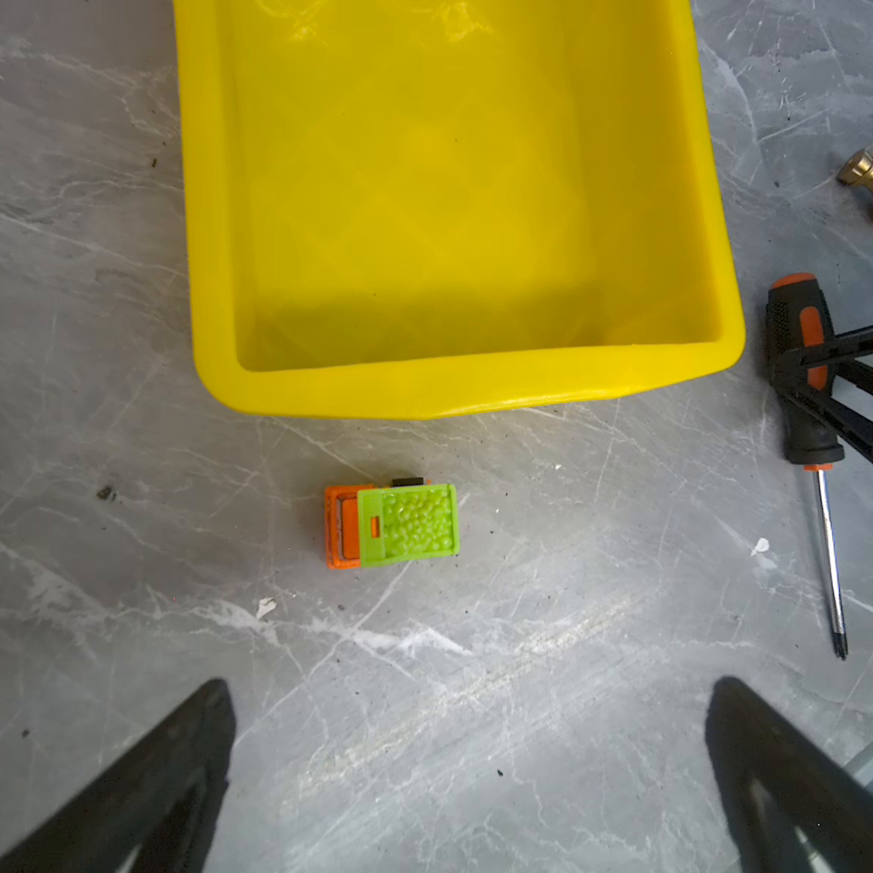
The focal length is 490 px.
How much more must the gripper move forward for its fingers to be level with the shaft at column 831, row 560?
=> 15.3 centimetres
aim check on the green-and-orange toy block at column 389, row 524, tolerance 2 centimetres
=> no
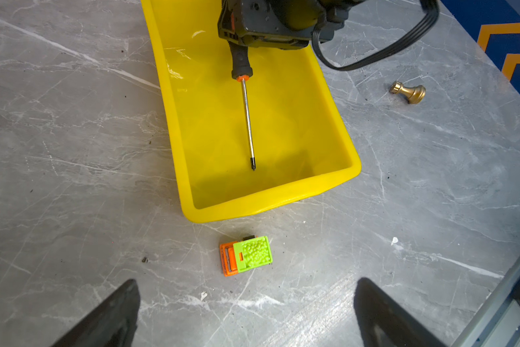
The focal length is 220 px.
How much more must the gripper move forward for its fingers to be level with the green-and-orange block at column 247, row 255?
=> 9.8 centimetres
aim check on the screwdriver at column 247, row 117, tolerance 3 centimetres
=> yes
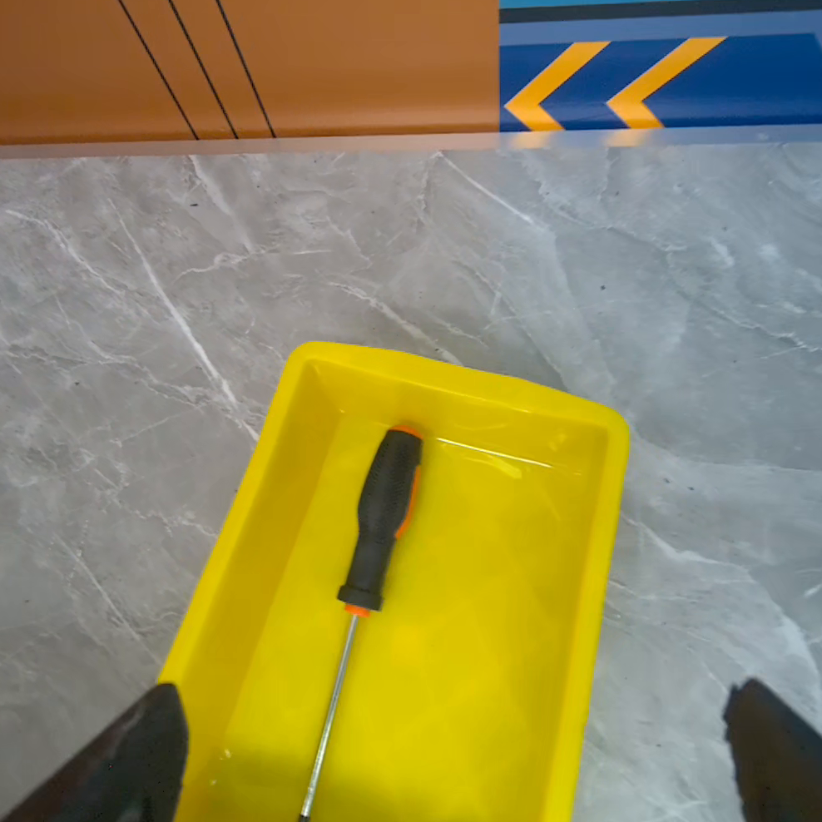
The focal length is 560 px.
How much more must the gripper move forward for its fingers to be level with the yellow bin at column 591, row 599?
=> 11.4 centimetres
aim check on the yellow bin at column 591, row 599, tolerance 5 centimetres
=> no
